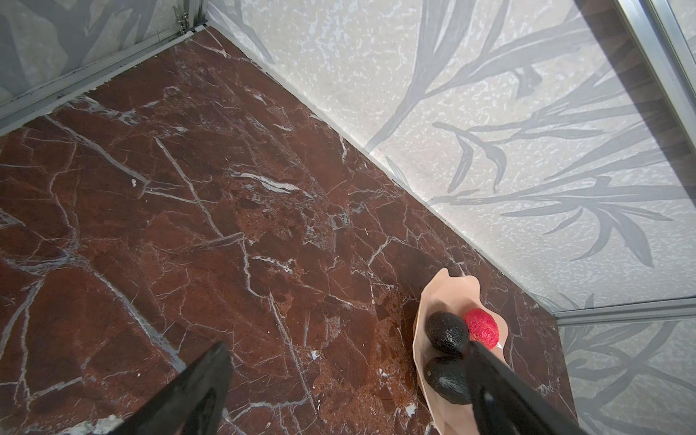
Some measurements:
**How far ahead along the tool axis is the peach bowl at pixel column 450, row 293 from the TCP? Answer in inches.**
11.0in.

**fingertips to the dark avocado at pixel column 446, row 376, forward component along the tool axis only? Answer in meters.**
0.155m.

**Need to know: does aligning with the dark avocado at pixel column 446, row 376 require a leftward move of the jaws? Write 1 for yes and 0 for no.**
0

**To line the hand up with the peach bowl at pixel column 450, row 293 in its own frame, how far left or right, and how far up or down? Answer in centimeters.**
Right 19.2cm, down 23.4cm.

